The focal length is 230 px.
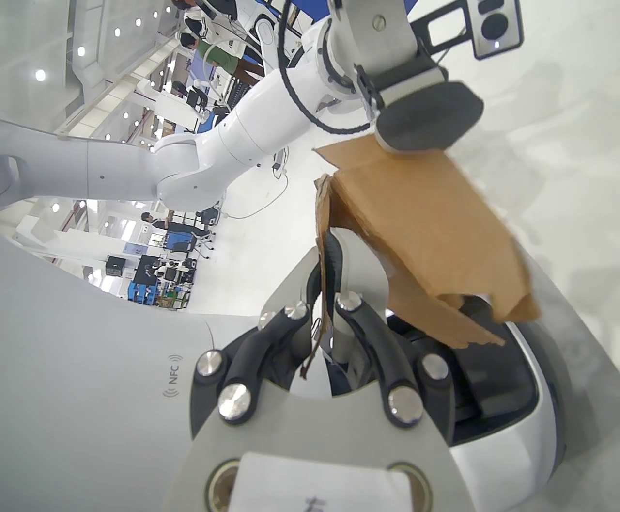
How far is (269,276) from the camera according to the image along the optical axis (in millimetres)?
2290

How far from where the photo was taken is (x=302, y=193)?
2171mm

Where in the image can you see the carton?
[426,228]

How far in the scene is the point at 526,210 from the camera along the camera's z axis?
0.23 metres

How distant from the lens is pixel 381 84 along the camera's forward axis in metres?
0.14

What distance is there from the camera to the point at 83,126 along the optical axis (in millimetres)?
4312

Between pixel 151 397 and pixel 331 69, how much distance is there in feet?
1.05

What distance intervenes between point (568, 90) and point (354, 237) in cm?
29.5

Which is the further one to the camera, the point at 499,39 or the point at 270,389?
the point at 499,39

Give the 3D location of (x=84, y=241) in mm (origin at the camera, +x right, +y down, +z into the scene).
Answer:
(-4297, -85, 4000)

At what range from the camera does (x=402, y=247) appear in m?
0.13

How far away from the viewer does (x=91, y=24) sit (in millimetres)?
3705

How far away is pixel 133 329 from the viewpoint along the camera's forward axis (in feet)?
0.73

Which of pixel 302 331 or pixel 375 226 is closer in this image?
pixel 302 331

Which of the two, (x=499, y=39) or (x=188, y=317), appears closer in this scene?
(x=499, y=39)

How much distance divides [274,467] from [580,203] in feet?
0.96

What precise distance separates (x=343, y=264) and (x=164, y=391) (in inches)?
7.94

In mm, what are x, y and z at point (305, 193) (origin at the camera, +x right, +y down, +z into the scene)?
(-96, -478, 2126)
